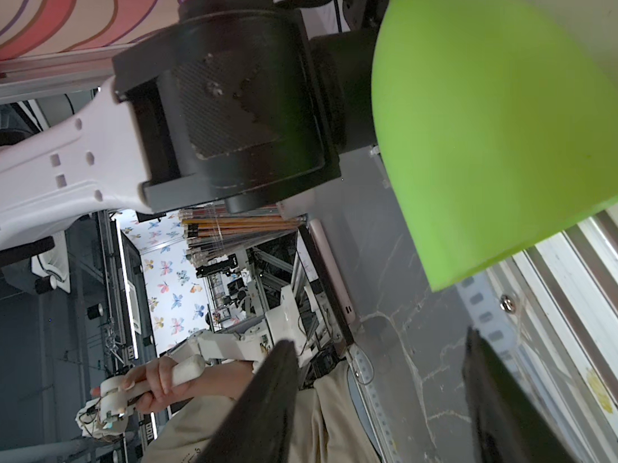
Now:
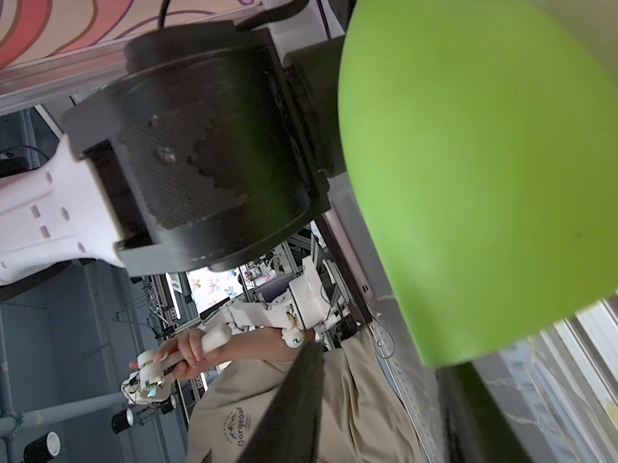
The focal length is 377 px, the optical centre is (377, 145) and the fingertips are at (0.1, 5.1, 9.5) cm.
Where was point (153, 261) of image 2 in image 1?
[182, 194]
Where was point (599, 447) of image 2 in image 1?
[579, 422]
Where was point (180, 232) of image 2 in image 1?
[214, 162]
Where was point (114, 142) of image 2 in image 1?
[164, 78]
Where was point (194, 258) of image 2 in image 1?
[224, 186]
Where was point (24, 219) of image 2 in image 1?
[38, 170]
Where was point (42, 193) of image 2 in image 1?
[68, 140]
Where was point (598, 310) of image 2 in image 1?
[574, 264]
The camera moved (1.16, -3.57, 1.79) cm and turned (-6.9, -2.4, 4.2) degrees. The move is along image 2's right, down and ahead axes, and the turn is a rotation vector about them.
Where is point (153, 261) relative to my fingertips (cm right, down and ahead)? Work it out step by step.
In image 1: (182, 194)
Lens distortion: small
With the camera's turn undone = (182, 194) rotated by (6.9, 2.4, -4.2) degrees = (206, 161)
Disparity in y = 161 - 261 = -100 px
Pixels from centre = 161 - 145 = 16 px
Depth = (focal length * move down - pixels from centre * move ahead) / disparity = (377 * (-3.57) - 16 * 1.79) / (-100) = (-1345.89 - 28.64) / (-100) = -1374.53 / (-100) = 13.7 cm
Right of the camera ≈ -8.1 cm
Down from the camera ≈ 4.0 cm
From the fingertips = (right, down, depth) - fingertips = (-8.1, 4.0, 13.7) - (0.1, 5.1, 9.5) = (-8.2, -1.1, 4.2) cm
If I closed now, would that point be between the fingertips? no
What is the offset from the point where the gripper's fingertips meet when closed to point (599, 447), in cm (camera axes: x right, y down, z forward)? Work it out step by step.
In image 1: (579, 422)
Lens distortion: small
With the camera's turn undone = (579, 422) rotated by (6.9, 2.4, -4.2) degrees = (601, 348)
Disparity in y = 348 - 447 = -99 px
Pixels from centre = 348 - 145 = 203 px
Depth = (focal length * move down - pixels from centre * move ahead) / disparity = (377 * (-3.57) - 203 * 1.79) / (-99) = (-1345.89 - 363.37) / (-99) = -1709.26 / (-99) = 17.3 cm
Right of the camera ≈ 10.2 cm
Down from the camera ≈ 12.9 cm
From the fingertips = (right, down, depth) - fingertips = (10.2, 12.9, 17.3) - (0.1, 5.1, 9.5) = (10.1, 7.8, 7.8) cm
If I closed now, would that point be between the fingertips? no
